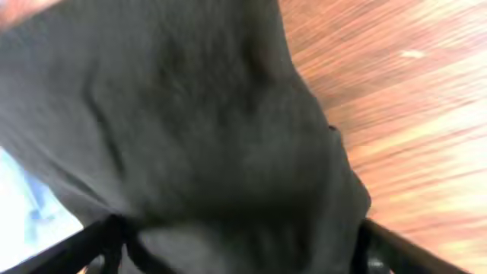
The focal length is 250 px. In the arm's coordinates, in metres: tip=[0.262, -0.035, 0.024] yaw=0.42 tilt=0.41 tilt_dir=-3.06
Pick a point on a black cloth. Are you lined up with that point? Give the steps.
Black cloth: pixel (213, 130)
Spot straight below the gripper: (252, 209)
Gap right in the image ≈ -0.020 m
Gap up in the image ≈ 0.031 m
Image right, in the arm's axes = (cos(yaw), sin(yaw)) = (cos(0.42), sin(0.42)) = (0.913, 0.408)
Image up, in the arm's axes = (-sin(yaw), cos(yaw)) = (-0.408, 0.913)
Move = gap right × image right + gap up × image up = -0.020 × (0.913, 0.408) + 0.031 × (-0.408, 0.913) = (-0.031, 0.020) m
Goal = tip + move = (0.262, -0.035) + (-0.031, 0.020) = (0.231, -0.015) m
Distance to move = √((-0.031)² + 0.020²) = 0.037 m
Lined up (within 0.02 m)? 0.037 ≥ 0.02, so no
